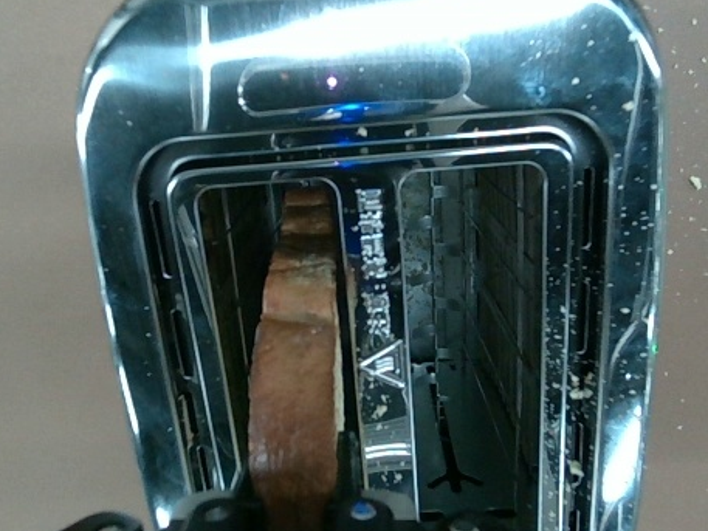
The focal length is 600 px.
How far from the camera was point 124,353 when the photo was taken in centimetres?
15.7

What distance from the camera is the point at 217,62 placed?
0.131 metres

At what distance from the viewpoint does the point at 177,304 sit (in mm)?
154

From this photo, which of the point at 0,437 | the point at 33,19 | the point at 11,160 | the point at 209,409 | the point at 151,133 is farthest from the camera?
the point at 0,437

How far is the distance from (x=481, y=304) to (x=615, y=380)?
0.230ft

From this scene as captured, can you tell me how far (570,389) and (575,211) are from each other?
5.0cm

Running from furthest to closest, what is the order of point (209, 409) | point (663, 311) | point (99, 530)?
point (663, 311)
point (209, 409)
point (99, 530)

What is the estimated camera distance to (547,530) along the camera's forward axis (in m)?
0.183

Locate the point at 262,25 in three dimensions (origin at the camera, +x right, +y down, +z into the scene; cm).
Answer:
(-2.0, -5.3, 12.9)

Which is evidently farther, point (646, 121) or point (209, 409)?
point (209, 409)

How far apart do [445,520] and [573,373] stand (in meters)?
0.065

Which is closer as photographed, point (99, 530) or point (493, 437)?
point (99, 530)

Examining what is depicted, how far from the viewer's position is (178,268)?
5.94 inches

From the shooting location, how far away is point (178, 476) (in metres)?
0.169

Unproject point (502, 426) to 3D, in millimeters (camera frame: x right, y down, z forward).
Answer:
(50, 54, 204)

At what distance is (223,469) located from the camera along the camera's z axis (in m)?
0.171

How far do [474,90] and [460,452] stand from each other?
4.77 inches

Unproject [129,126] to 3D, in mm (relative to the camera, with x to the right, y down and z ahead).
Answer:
(-52, -32, 136)

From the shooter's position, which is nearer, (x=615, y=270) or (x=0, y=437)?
(x=615, y=270)

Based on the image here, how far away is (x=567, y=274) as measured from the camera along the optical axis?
0.154 m

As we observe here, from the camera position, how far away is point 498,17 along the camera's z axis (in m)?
0.130

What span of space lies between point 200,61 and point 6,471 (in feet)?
1.237

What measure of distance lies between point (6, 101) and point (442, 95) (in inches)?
10.88
